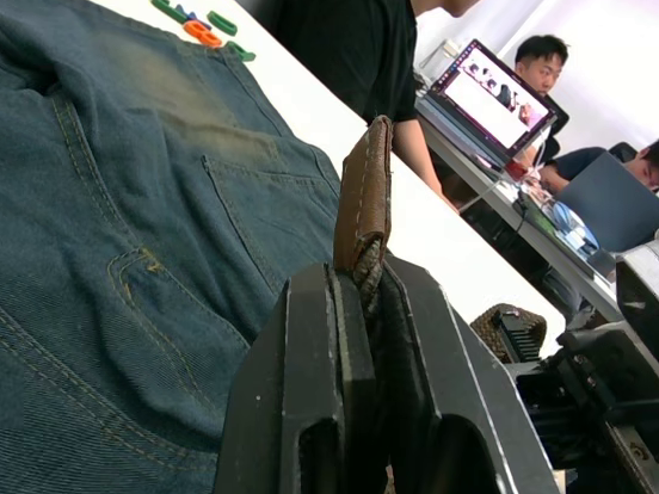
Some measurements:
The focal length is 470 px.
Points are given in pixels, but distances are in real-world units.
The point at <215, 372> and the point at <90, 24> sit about 34 cm from each other.
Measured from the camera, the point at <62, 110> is 27 cm away.
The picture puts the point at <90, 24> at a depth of 40 cm.
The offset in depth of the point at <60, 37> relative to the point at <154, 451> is 17 cm.
